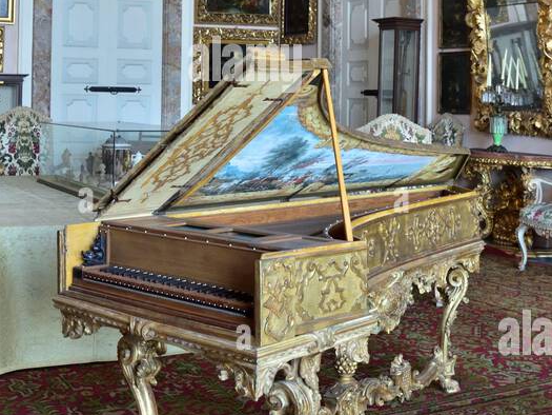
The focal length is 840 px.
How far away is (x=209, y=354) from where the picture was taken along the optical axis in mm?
2222

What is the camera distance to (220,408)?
3.46 meters

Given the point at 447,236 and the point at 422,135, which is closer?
the point at 447,236

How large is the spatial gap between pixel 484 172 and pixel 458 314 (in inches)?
95.4

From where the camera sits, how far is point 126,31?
1002 centimetres

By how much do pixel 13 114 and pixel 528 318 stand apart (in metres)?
4.28

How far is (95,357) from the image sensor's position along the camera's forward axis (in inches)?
157

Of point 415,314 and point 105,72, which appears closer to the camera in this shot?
point 415,314

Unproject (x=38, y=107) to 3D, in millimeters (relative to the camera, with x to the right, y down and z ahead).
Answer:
(-2741, -1145, 9452)

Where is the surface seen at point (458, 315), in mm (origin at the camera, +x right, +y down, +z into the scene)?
(1069, 620, 5057)

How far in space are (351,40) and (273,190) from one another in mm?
7072

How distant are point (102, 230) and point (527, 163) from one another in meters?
4.82

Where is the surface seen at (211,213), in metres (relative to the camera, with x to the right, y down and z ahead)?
(-0.22, 0.02, 2.82)

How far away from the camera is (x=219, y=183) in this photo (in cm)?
269

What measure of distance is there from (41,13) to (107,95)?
124cm

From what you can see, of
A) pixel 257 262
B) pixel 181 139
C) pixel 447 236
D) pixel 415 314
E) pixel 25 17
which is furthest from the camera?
pixel 25 17

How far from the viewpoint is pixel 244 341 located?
7.00 ft

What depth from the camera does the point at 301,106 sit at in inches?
96.0

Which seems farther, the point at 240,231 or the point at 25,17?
the point at 25,17

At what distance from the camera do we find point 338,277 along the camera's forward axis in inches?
90.8

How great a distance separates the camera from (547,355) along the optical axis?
4.31 metres

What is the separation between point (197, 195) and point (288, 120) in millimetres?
434

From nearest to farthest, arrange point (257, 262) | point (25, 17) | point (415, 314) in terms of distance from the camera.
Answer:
point (257, 262) < point (415, 314) < point (25, 17)
